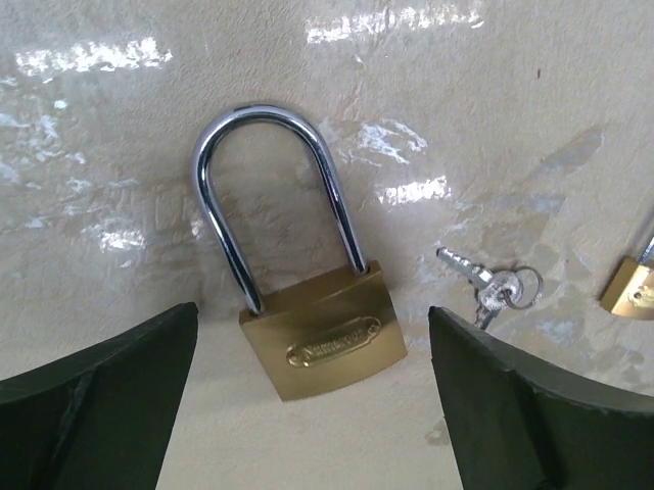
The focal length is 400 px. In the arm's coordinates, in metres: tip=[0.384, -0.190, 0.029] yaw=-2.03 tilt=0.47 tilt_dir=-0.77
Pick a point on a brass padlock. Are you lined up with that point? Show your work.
Brass padlock: pixel (325, 342)
Going straight down, the gripper lands at: (311, 313)
Offset right in the image ~ 0.005 m
Offset up in the image ~ -0.013 m
Image right, in the arm's axes = (cos(yaw), sin(yaw)) = (cos(-2.03), sin(-2.03)) = (-0.443, -0.896)
Image up, in the arm's axes = (-sin(yaw), cos(yaw)) = (0.896, -0.443)
Move = offset right * image right + offset up * image up = 0.005 * (-0.443, -0.896) + (-0.013) * (0.896, -0.443) = (-0.014, 0.001) m
Target = tip + move = (0.384, -0.190) + (-0.014, 0.001) = (0.370, -0.189) m
Distance to move = sqrt((-0.014)**2 + 0.001**2) = 0.014 m
Lined up (within 0.02 m)? 0.014 < 0.02, so yes
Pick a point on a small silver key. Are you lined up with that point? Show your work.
Small silver key: pixel (476, 274)
Going straight down, the gripper lands at: (311, 313)
Offset right in the image ~ 0.072 m
Offset up in the image ~ 0.005 m
Image right, in the arm's axes = (cos(yaw), sin(yaw)) = (cos(-2.03), sin(-2.03)) = (-0.443, -0.896)
Image up, in the arm's axes = (-sin(yaw), cos(yaw)) = (0.896, -0.443)
Move = offset right * image right + offset up * image up = 0.072 * (-0.443, -0.896) + 0.005 * (0.896, -0.443) = (-0.027, -0.067) m
Target = tip + move = (0.384, -0.190) + (-0.027, -0.067) = (0.357, -0.257) m
Distance to move = sqrt((-0.027)**2 + (-0.067)**2) = 0.072 m
Lined up (within 0.02 m)? 0.072 >= 0.02, so no
